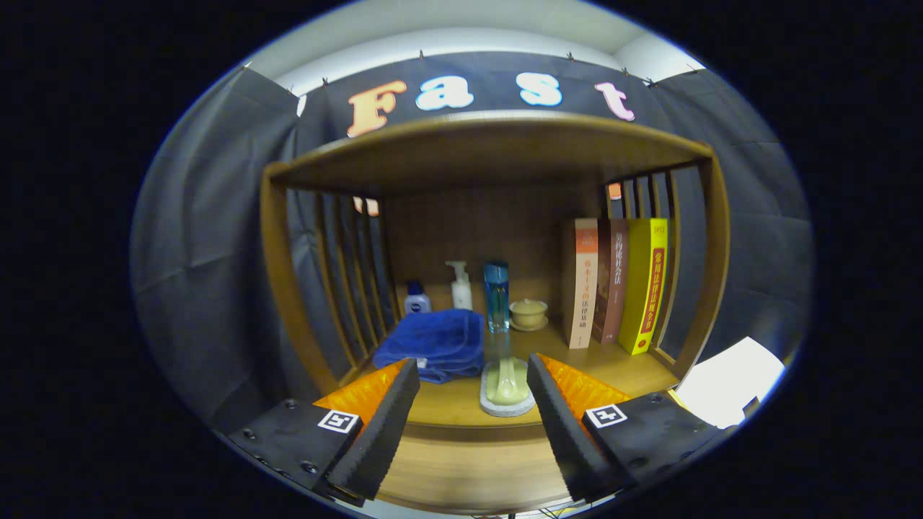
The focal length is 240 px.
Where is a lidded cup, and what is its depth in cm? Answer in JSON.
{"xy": [528, 313], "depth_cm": 54.0}
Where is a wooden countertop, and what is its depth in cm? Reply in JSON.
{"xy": [461, 407], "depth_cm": 31.3}
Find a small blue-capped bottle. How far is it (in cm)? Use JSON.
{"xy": [417, 297], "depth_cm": 61.0}
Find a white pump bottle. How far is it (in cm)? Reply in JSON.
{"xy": [461, 285], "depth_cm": 60.3}
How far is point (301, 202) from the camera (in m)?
0.947
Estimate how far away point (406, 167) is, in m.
0.345
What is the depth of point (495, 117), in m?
0.198
